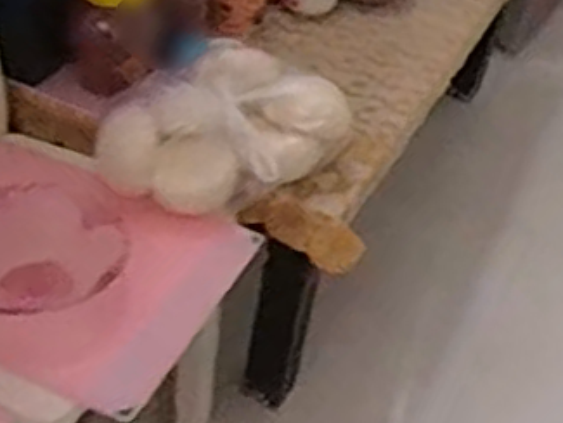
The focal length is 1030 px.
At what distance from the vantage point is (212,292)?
124.3 cm

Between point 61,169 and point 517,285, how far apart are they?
1.01 m

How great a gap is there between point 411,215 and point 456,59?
1.648 feet

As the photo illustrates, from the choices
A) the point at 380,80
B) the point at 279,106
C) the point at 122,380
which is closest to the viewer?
the point at 122,380

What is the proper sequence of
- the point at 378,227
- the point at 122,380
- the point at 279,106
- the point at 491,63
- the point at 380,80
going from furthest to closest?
the point at 491,63
the point at 378,227
the point at 380,80
the point at 279,106
the point at 122,380

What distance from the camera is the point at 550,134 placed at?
87.21 inches

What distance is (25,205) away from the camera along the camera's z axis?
124.9cm

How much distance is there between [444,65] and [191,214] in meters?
0.55

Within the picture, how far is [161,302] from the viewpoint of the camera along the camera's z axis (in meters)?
1.21

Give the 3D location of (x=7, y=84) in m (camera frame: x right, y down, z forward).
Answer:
(-0.380, -0.177, 1.426)

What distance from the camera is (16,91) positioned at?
1.41 metres

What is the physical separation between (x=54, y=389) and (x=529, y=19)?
1713 mm

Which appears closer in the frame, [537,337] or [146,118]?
[146,118]

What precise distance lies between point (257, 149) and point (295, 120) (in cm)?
6.2

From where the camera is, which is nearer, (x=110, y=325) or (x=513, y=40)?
(x=110, y=325)

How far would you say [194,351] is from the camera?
4.939 ft

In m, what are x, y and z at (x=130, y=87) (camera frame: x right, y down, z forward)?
(-0.202, -0.166, 1.371)

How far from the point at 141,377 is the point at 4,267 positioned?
0.21 meters

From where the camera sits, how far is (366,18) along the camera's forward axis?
5.541 feet

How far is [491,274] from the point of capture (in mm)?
1981

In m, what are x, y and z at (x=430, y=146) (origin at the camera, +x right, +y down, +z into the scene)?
(0.323, -0.141, 2.212)

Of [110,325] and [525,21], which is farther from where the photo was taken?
[525,21]

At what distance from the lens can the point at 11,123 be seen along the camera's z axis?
1.46m
